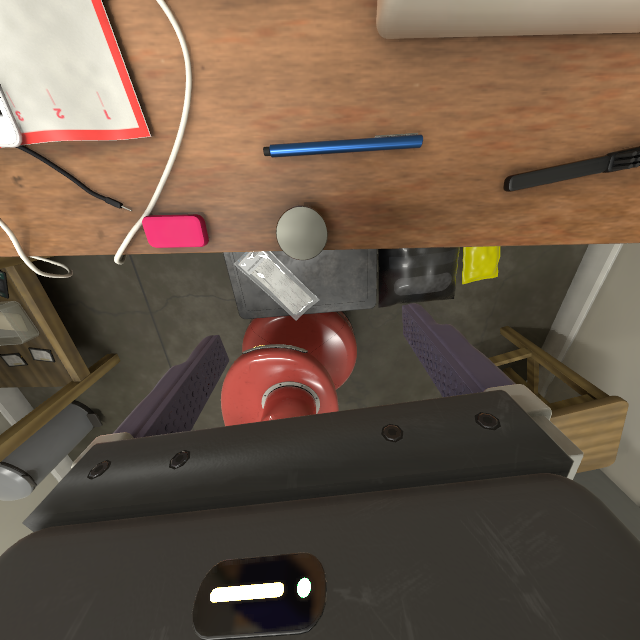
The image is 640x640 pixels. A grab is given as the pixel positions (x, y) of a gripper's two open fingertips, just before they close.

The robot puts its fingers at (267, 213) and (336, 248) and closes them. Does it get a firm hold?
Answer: Yes

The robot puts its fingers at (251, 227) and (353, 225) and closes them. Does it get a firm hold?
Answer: Yes

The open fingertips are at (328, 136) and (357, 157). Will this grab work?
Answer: No

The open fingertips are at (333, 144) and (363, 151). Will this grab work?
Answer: No

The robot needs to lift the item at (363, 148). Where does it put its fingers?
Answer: [[342, 166], [343, 125]]

